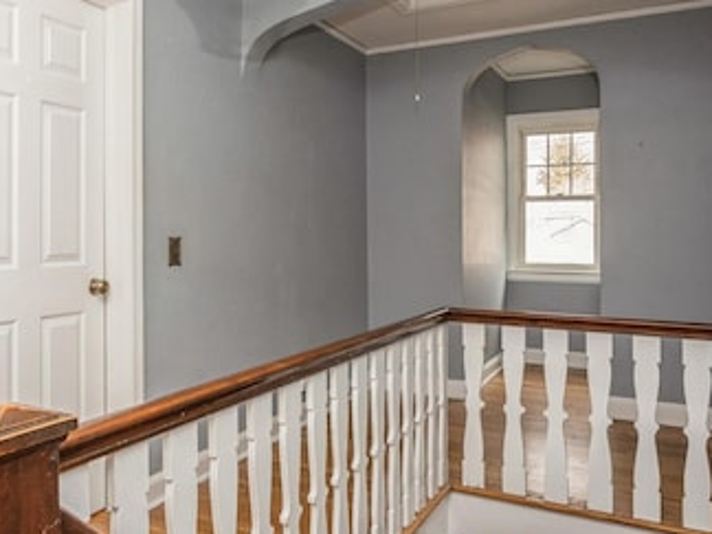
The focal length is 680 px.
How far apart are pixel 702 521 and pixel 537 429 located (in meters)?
1.18

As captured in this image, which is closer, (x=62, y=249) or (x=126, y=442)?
(x=126, y=442)

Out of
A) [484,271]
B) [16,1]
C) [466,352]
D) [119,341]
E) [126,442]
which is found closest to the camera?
[126,442]

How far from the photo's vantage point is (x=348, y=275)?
4670 mm

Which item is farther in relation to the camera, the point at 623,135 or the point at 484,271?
the point at 484,271

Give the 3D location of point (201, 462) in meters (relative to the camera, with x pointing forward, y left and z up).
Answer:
(2.95, 0.68, -0.85)

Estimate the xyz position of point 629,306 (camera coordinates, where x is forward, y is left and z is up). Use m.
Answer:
(4.45, -1.62, -0.22)

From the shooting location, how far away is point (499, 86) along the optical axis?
19.4ft

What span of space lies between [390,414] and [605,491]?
1.06 meters

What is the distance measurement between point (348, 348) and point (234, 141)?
153 centimetres

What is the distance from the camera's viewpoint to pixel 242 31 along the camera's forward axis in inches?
129

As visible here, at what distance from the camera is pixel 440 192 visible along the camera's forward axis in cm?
476

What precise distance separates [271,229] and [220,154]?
61 cm

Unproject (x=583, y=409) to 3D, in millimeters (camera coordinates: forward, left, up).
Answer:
(4702, -1418, -900)

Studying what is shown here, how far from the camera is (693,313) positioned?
170 inches

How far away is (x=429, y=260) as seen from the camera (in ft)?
15.8

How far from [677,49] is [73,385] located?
12.7ft

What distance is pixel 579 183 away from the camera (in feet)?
19.6

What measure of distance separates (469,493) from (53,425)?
8.39 ft

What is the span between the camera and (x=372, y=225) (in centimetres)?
496

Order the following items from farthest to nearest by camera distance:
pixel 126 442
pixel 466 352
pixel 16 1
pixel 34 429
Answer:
pixel 466 352, pixel 16 1, pixel 126 442, pixel 34 429

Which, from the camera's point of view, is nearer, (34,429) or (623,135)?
(34,429)

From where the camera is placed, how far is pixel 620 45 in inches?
173
